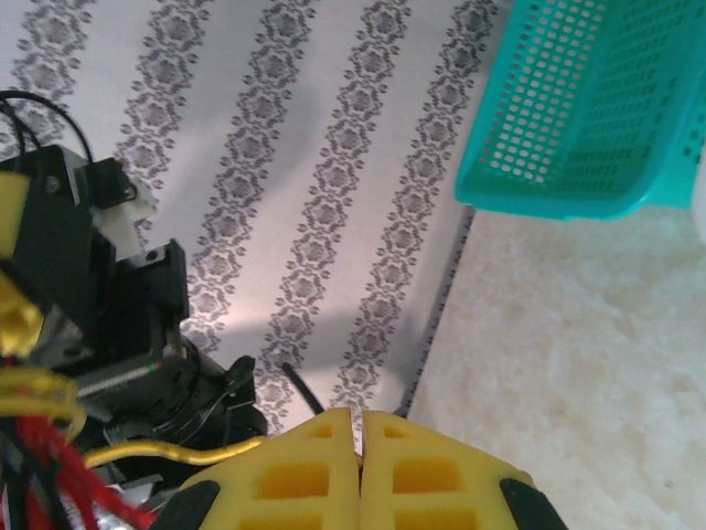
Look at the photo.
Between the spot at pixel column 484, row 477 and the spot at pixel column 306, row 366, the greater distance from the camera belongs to the spot at pixel column 306, row 366.
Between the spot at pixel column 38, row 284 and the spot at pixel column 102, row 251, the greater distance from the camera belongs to the spot at pixel column 102, row 251.
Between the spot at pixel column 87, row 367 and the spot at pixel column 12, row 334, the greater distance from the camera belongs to the spot at pixel column 87, row 367.
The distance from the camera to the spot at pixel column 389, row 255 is 709 millimetres.
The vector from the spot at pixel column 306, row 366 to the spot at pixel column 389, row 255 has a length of 225 millimetres.
